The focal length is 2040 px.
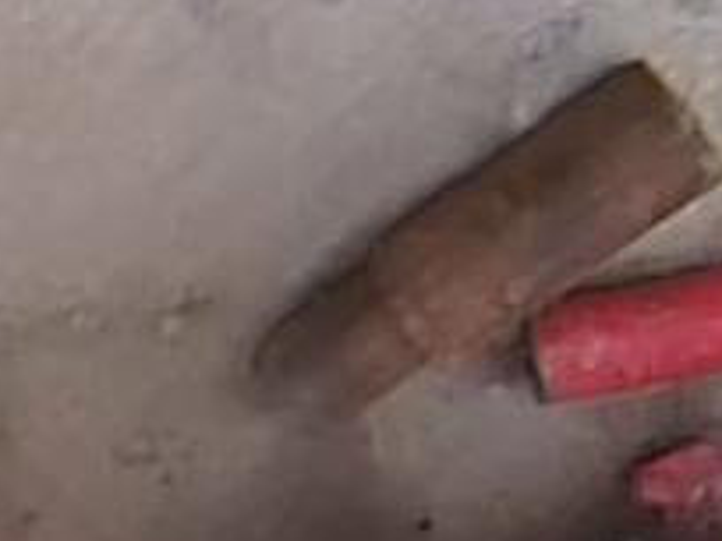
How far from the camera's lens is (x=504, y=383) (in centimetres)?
59.6

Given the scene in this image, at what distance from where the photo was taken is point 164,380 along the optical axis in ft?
1.963

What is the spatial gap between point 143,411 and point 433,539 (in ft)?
0.306

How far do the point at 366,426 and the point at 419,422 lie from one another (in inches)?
0.61

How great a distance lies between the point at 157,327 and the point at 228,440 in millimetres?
39

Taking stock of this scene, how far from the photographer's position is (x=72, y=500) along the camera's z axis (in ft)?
1.975

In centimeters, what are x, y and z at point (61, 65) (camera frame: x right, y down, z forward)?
(-8.2, -5.7, 57.2)

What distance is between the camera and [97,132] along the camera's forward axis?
0.579 m

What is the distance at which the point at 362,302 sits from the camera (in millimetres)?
564

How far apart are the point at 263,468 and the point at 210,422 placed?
20mm

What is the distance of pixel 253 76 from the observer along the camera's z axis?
57.4cm

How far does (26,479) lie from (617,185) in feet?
0.633

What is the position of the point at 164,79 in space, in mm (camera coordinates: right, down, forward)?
(-54, -53, 573)

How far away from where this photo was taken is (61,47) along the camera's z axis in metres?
0.570

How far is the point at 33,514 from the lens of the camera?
60.1 centimetres

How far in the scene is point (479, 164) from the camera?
1.896ft

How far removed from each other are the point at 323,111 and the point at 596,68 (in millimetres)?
78

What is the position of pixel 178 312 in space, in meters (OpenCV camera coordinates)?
(-0.052, 0.012, 0.595)
